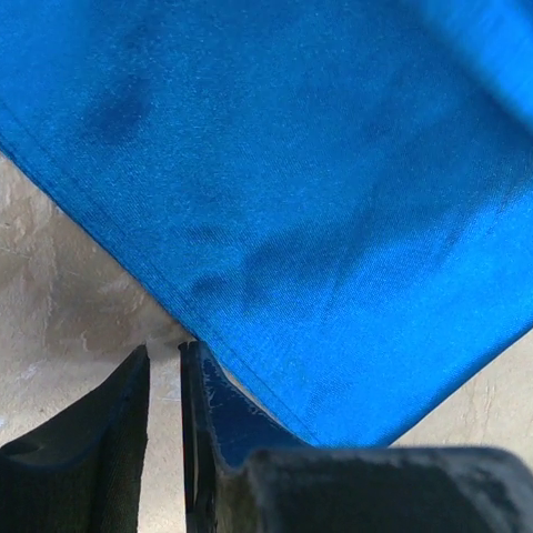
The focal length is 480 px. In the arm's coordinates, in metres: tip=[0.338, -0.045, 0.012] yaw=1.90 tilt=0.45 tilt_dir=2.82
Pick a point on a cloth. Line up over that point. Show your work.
Cloth: at (358, 171)
Where the gripper would land: (169, 344)
Gap right in the image ≈ 0.057 m
Gap up in the image ≈ 0.053 m
Image right, in the arm's axes = (cos(yaw), sin(yaw)) = (cos(1.90), sin(1.90)) = (-0.323, 0.946)
Image up, in the arm's axes = (-sin(yaw), cos(yaw)) = (-0.946, -0.323)
Move = gap right × image right + gap up × image up = 0.057 × (-0.323, 0.946) + 0.053 × (-0.946, -0.323) = (-0.069, 0.037) m
Target = tip + move = (0.338, -0.045) + (-0.069, 0.037) = (0.269, -0.008) m
Length of the move = √((-0.069)² + 0.037²) = 0.078 m
Lined up before moving (within 0.02 m)? 0.078 ≥ 0.02, so no
